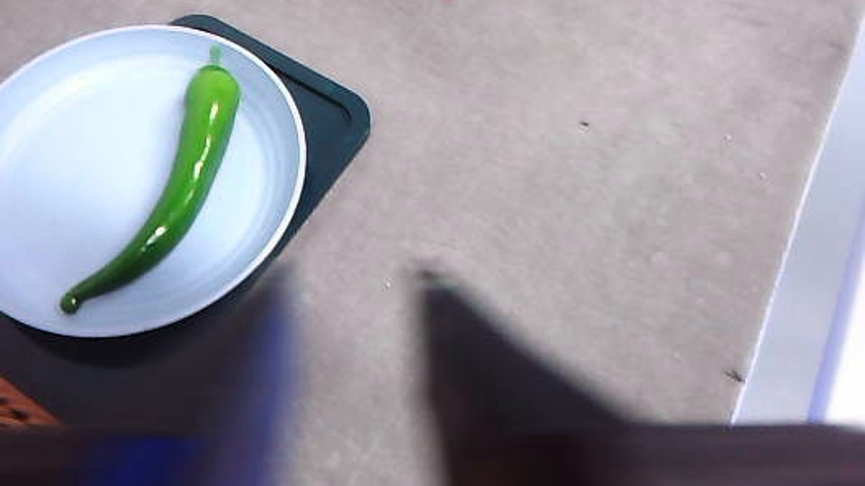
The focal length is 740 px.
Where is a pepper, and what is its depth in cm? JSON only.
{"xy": [181, 184], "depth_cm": 42.8}
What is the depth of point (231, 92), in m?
0.46
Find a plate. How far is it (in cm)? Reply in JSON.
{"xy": [30, 184], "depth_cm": 44.2}
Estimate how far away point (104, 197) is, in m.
0.44
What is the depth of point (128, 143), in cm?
45.8
